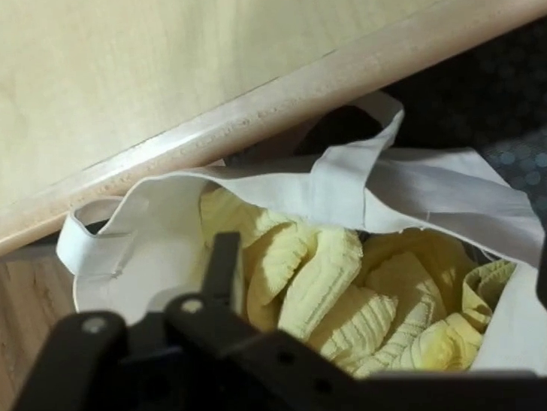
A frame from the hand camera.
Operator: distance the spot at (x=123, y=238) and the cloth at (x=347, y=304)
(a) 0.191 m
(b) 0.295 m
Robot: a
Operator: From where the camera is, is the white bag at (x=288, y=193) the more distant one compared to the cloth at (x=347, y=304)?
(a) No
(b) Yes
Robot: a
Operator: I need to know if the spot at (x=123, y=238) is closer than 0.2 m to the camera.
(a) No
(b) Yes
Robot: a
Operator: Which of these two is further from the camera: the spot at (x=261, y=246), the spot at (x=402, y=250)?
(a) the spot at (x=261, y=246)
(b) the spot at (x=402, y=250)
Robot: b
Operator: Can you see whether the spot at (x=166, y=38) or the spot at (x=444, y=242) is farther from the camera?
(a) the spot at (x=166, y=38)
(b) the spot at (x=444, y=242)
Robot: b
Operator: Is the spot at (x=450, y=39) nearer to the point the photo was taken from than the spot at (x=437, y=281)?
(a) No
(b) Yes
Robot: b
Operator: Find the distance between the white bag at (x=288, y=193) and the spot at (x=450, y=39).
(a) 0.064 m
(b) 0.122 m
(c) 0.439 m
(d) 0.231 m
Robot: b
